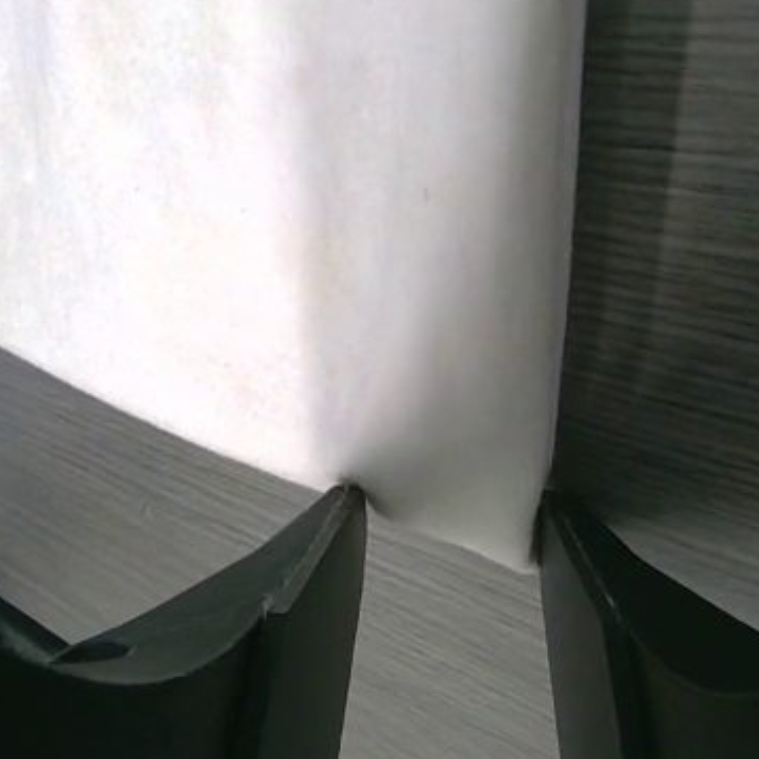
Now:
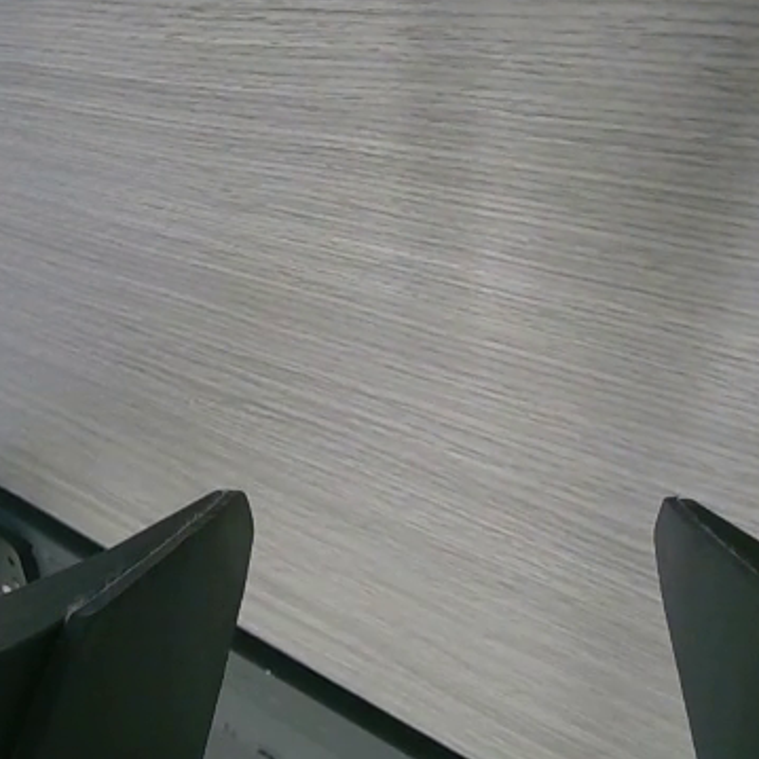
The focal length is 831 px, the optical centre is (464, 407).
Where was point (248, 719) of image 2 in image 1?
out of view
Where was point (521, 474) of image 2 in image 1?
hidden
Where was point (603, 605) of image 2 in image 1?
out of view
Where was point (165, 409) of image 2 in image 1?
[119, 516]
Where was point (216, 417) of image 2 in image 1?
[179, 534]
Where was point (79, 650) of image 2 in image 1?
on the gripper
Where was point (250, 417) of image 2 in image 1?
[220, 539]
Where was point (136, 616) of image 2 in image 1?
on the gripper
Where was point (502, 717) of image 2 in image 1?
out of view
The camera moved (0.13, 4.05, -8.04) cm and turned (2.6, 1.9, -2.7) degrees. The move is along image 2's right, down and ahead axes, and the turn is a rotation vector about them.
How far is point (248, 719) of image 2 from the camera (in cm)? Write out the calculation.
Match in image 1: out of view, so can't triangulate
Depth: about 40.9 cm
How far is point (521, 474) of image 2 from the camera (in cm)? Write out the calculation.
Match in image 1: hidden, so can't triangulate
Depth: about 24.6 cm
